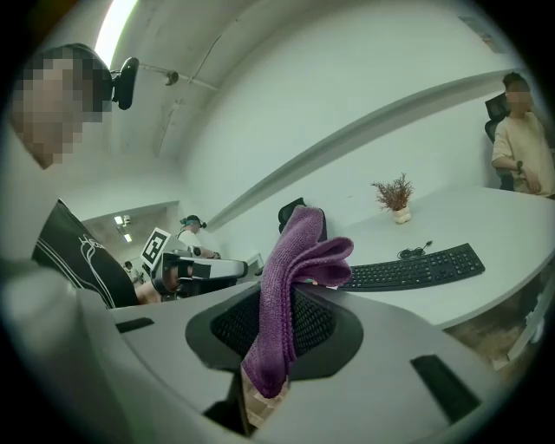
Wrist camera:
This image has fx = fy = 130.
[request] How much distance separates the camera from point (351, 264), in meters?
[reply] 0.518 m
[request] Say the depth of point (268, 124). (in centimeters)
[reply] 109.1 cm
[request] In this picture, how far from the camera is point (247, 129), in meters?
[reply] 1.223 m
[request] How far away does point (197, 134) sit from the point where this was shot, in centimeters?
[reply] 171.1 cm
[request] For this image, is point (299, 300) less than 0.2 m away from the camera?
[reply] yes
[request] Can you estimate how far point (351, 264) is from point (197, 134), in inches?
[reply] 100.9 in
